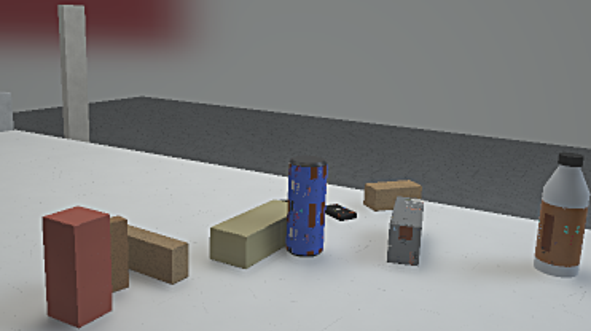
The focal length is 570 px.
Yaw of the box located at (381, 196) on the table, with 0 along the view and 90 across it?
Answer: 67 deg
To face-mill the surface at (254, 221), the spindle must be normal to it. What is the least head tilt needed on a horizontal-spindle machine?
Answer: 89 deg
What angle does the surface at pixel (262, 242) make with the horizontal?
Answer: 90 deg
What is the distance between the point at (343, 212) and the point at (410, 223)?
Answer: 19.5 cm
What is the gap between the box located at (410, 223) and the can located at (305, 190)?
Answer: 8.9 cm
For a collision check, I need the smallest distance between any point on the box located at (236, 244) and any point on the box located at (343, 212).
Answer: 8.7 cm
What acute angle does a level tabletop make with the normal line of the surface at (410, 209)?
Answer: 90 deg
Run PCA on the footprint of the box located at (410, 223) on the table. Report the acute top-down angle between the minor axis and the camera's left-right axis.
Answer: 13 deg
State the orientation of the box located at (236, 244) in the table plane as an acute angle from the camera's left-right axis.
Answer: 60 deg
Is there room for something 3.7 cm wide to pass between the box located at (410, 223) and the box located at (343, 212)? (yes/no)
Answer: yes
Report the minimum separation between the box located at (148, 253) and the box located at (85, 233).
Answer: 8.4 cm
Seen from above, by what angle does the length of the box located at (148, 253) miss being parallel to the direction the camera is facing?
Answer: 58 deg
